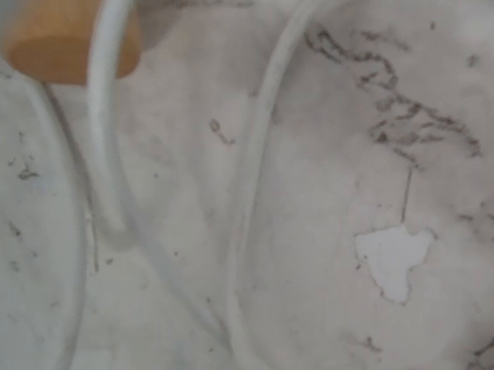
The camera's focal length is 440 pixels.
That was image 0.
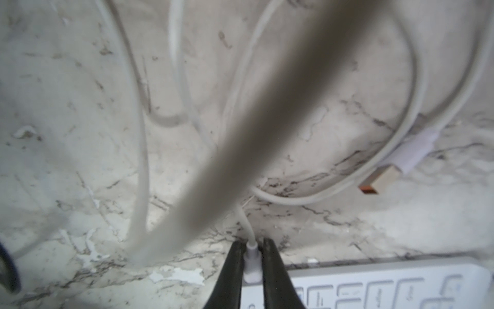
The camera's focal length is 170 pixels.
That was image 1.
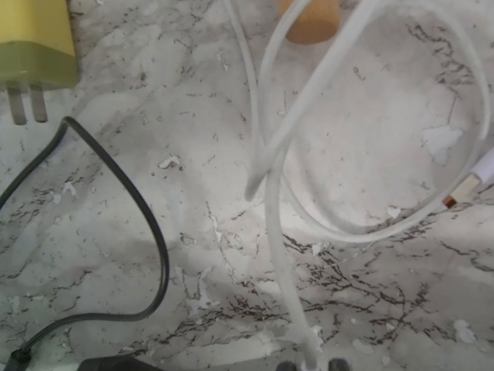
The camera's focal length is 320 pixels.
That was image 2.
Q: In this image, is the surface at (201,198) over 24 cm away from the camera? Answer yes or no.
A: no
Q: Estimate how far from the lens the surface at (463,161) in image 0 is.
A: around 8.3 cm
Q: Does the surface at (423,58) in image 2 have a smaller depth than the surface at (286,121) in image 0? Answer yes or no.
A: no
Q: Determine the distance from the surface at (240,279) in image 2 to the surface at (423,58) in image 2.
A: around 12.7 cm
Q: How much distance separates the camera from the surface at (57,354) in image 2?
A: around 20.8 cm
